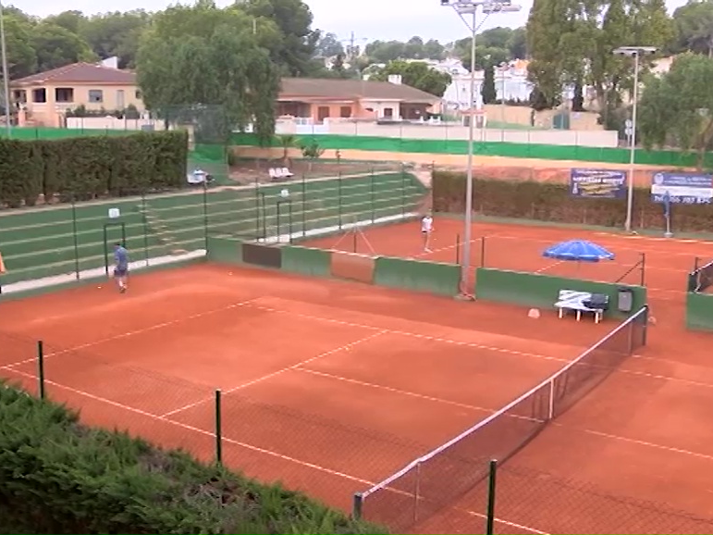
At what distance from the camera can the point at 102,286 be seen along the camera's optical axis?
2964 cm

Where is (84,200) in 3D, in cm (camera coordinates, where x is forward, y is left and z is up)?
(3866, 1127, 278)

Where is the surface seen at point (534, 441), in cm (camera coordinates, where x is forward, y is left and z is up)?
(1583, -303, -294)

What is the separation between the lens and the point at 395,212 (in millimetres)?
47749

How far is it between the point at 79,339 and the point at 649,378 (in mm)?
13310

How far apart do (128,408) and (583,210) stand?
32565 millimetres

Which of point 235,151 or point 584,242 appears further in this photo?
point 235,151

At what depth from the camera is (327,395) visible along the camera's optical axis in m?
18.3

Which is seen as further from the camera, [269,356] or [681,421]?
[269,356]

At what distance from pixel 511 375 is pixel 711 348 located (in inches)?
235

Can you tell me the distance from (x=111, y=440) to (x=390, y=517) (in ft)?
12.4

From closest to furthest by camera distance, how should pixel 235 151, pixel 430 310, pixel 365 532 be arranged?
pixel 365 532 → pixel 430 310 → pixel 235 151

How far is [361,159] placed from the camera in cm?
6087

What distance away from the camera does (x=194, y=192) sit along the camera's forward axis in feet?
136

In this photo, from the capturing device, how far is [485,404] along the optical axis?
17936 millimetres

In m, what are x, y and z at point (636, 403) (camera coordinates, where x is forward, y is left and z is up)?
(18.12, -5.44, -2.63)

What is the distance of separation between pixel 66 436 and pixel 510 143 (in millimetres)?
54771

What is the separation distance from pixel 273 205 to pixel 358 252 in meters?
6.91

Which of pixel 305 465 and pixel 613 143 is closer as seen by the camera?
pixel 305 465

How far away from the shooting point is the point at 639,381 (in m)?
19.6

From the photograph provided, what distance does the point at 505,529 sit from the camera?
1217 centimetres

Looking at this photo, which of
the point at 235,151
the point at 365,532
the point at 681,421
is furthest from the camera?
the point at 235,151

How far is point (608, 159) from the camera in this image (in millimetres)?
56118
